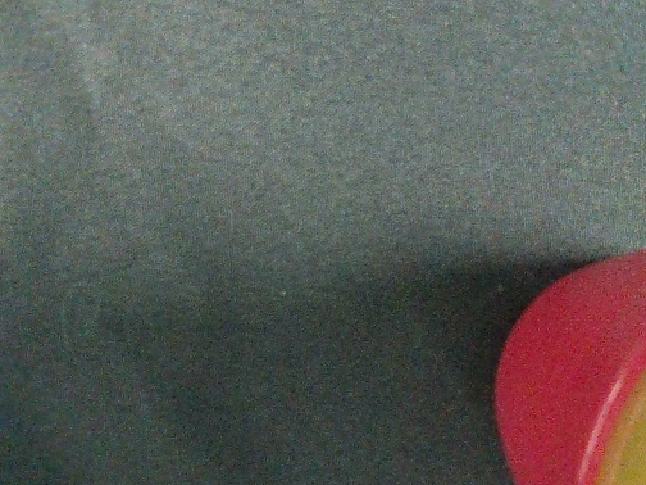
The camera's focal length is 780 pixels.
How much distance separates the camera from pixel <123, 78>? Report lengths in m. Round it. 0.17
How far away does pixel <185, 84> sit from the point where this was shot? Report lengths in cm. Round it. 17
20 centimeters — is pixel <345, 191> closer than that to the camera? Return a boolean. True
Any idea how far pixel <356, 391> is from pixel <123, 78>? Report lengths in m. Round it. 0.08
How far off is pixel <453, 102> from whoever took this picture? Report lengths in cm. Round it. 16
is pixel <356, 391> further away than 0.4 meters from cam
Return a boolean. False
